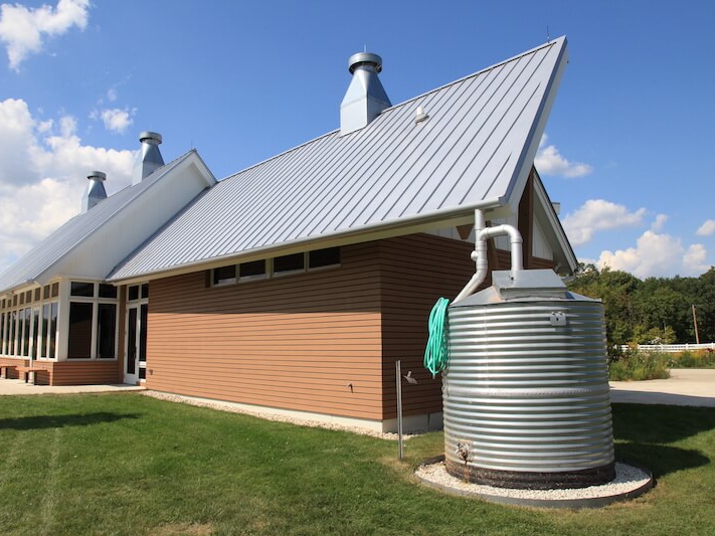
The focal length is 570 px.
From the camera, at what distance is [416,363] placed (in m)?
9.47

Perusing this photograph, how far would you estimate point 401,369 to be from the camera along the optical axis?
921cm

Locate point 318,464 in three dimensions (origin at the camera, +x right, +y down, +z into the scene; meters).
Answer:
(-0.49, 2.42, 7.00)

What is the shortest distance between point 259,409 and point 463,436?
5.99 meters

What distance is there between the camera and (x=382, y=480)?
20.7ft

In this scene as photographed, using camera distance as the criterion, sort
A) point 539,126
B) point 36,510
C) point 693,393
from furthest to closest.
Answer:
point 693,393 → point 539,126 → point 36,510

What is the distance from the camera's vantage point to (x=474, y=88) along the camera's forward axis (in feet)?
36.9

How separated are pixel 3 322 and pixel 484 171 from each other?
21.9m

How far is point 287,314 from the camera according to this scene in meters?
10.7

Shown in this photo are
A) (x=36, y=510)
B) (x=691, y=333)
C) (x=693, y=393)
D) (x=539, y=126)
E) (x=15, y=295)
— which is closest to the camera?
(x=36, y=510)

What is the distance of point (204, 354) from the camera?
42.5 ft

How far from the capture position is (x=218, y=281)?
41.7 ft

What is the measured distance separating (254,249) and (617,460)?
259 inches

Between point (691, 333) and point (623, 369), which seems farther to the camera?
point (691, 333)

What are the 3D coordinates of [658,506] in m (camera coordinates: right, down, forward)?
(2.85, 2.26, 5.46)

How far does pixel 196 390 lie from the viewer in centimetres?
1316

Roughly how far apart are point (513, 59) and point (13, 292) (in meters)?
16.9

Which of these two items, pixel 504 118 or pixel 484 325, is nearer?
pixel 484 325

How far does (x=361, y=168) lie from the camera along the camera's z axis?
35.9ft

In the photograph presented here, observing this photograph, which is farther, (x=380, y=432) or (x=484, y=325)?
(x=380, y=432)

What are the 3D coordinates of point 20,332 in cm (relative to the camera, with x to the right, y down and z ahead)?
(-1194, 228, 1982)

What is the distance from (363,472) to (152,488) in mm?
2340

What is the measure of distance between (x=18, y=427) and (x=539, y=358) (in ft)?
27.9
